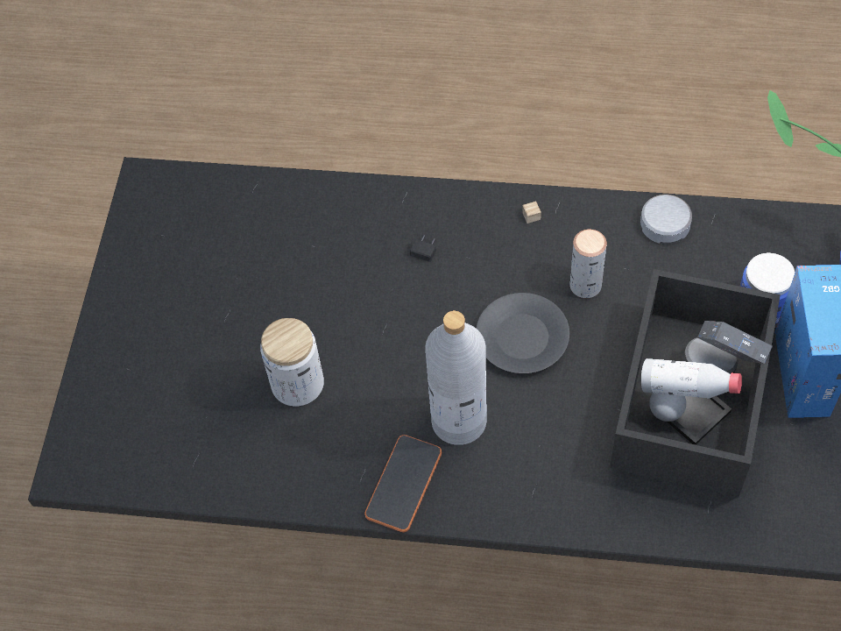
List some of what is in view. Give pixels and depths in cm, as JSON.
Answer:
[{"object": "block", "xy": [531, 212], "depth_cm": 241.6}, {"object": "can", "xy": [588, 263], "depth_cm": 225.5}]

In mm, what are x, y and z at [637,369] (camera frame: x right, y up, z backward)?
(330, -82, -2141)

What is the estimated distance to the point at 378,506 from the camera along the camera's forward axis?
2.165 meters

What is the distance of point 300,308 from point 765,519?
0.827 m

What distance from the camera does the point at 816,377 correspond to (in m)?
2.105

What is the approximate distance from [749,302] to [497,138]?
4.017ft

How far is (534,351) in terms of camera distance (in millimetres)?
2298

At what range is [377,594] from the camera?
275.8cm

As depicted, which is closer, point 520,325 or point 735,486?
point 735,486

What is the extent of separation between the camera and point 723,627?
2693 mm

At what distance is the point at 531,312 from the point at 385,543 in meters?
0.711

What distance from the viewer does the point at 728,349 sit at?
215.9cm

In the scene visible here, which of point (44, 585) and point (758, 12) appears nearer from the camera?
point (44, 585)

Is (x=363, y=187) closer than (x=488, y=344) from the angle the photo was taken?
No

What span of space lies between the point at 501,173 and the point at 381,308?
1.000m

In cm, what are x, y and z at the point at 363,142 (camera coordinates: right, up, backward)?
(-13.6, 41.1, -333.9)

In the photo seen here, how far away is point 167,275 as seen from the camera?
2.413 metres

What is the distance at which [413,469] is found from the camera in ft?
7.199
